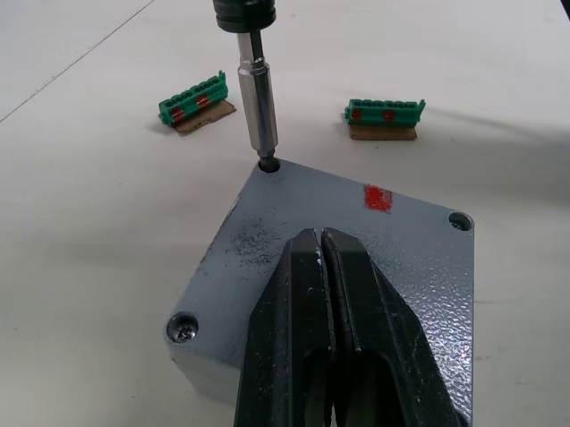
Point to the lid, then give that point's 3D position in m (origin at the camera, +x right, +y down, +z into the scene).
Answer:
(407, 258), at (0.037, 0.014, 0.107)

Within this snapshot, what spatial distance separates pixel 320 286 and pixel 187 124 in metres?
0.15

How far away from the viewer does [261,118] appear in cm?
11.6

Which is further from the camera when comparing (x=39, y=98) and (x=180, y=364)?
(x=39, y=98)

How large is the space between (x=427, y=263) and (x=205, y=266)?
66 millimetres

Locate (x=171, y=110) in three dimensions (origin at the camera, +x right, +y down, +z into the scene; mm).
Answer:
(-60, -54, 186)

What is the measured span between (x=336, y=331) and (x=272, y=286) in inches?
0.81

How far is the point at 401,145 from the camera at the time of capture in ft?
0.66

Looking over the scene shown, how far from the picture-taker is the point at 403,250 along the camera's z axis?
108 mm

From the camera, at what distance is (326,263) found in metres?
0.09

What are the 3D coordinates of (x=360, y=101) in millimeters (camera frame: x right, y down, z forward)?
(42, -63, 197)

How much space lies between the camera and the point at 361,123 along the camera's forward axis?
0.660 feet

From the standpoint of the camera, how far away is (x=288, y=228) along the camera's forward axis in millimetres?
110

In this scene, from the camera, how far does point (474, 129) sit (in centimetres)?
21.3

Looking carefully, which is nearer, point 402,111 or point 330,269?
point 330,269

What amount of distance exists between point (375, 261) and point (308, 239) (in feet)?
0.08

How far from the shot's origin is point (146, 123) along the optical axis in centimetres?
19.8
